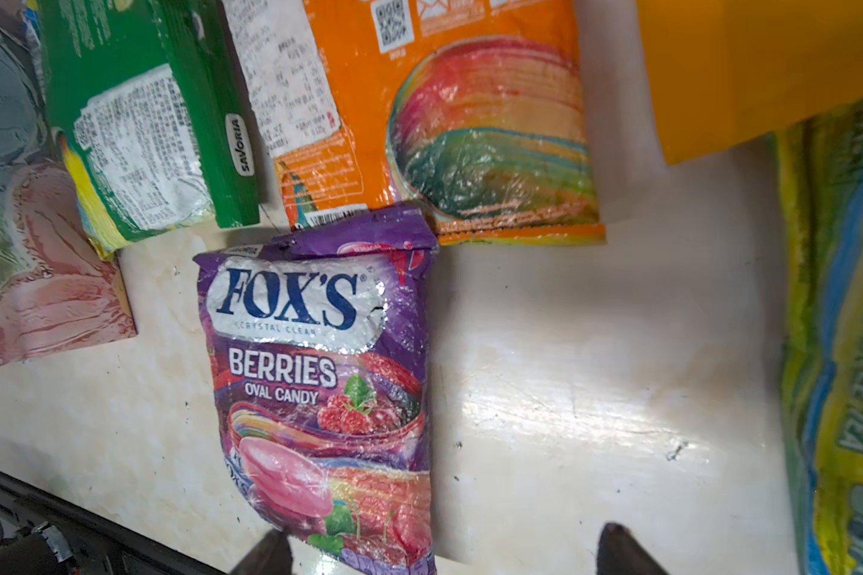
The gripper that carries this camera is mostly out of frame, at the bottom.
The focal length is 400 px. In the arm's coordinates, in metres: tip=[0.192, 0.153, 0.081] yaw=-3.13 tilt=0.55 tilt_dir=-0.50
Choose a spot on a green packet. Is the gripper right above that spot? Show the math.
Green packet: pixel (128, 44)
Going straight down, the gripper lands at: (526, 418)
Gap right in the image ~ -0.161 m
Gap up in the image ~ 0.138 m
Image right, in the arm's axes = (cos(yaw), sin(yaw)) = (cos(-3.13), sin(-3.13)) = (-1.000, -0.012)
Image up, in the arm's axes = (-sin(yaw), cos(yaw)) = (0.012, -1.000)
Move = gap right * image right + gap up * image up = -0.161 * (-1.000, -0.012) + 0.138 * (0.012, -1.000) = (0.163, -0.136) m
Goal = tip + move = (0.192, 0.153) + (0.163, -0.136) = (0.355, 0.017) m
Length of the move = sqrt(0.163**2 + (-0.136)**2) = 0.212 m
Lined up (within 0.02 m)? 0.212 >= 0.02, so no
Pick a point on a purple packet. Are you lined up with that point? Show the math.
Purple packet: pixel (312, 304)
Going straight down, the gripper lands at: (526, 418)
Gap right in the image ~ -0.076 m
Gap up in the image ~ 0.042 m
Image right, in the arm's axes = (cos(yaw), sin(yaw)) = (cos(-3.13), sin(-3.13)) = (-1.000, -0.012)
Image up, in the arm's axes = (-sin(yaw), cos(yaw)) = (0.012, -1.000)
Move = gap right * image right + gap up * image up = -0.076 * (-1.000, -0.012) + 0.042 * (0.012, -1.000) = (0.077, -0.041) m
Goal = tip + move = (0.192, 0.153) + (0.077, -0.041) = (0.269, 0.112) m
Length of the move = sqrt(0.077**2 + (-0.041)**2) = 0.087 m
Lined up (within 0.02 m)? 0.087 >= 0.02, so no
